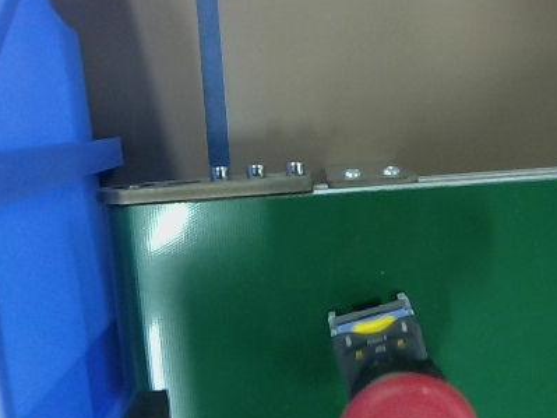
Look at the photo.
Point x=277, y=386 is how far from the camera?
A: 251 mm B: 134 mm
A
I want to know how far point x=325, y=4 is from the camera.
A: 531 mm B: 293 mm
B
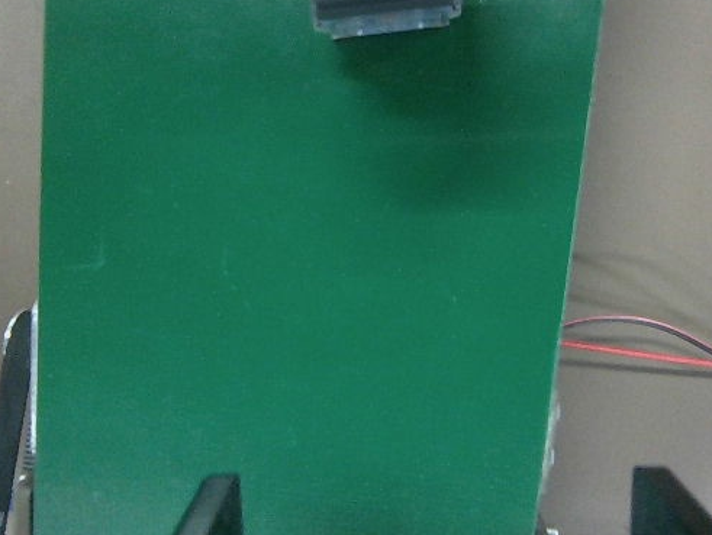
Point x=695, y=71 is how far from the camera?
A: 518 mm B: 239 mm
B
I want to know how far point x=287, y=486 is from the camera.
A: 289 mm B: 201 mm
B
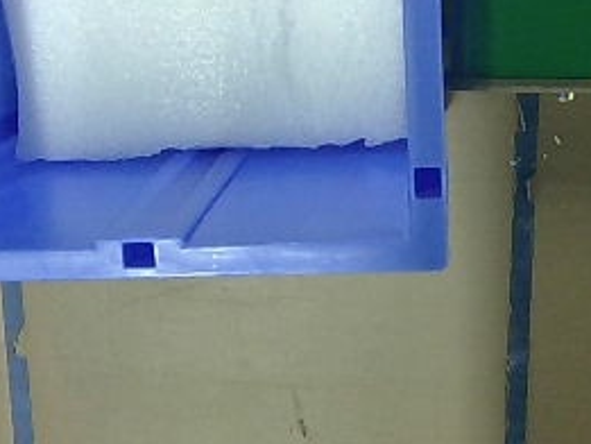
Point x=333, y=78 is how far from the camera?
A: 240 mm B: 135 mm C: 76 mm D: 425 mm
D
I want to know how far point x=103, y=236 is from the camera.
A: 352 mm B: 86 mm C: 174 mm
A
